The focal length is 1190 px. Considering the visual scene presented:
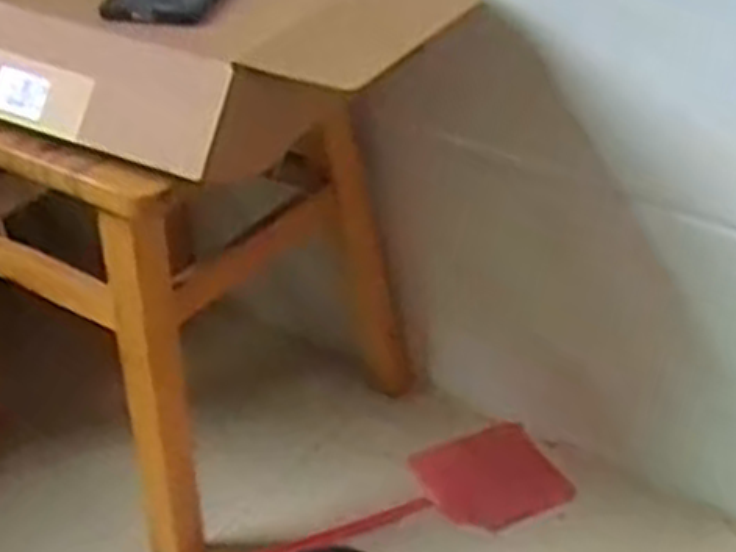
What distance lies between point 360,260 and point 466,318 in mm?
172

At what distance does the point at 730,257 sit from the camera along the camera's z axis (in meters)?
0.971

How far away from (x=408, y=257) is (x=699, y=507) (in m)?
0.377

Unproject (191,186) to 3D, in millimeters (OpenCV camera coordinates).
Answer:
(-127, -64, 861)

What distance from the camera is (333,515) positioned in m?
1.100

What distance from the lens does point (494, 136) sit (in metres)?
1.197

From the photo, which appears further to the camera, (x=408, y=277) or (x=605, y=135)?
(x=408, y=277)

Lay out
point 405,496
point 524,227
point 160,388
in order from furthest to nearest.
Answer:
point 524,227
point 405,496
point 160,388

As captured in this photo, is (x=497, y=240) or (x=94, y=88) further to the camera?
(x=497, y=240)

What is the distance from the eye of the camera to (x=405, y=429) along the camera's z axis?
3.947 ft

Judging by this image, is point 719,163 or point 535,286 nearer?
point 719,163

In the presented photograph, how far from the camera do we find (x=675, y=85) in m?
0.927

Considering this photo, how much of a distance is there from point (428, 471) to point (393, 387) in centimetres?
12.0

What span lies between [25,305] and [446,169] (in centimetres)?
43.4

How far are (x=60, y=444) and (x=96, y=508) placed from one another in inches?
4.12

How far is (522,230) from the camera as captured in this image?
4.088 ft

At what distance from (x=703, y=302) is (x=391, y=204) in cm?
33.6

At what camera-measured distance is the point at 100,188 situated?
875 millimetres

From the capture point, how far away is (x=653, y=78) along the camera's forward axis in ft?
3.061

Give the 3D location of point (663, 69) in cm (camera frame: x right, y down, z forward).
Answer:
(22.8, -15.9, 92.7)

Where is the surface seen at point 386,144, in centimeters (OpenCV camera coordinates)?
(1.8, -12.8, 116.8)

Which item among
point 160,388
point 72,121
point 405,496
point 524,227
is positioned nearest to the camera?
point 72,121

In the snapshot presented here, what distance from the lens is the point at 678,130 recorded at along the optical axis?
37.10 inches
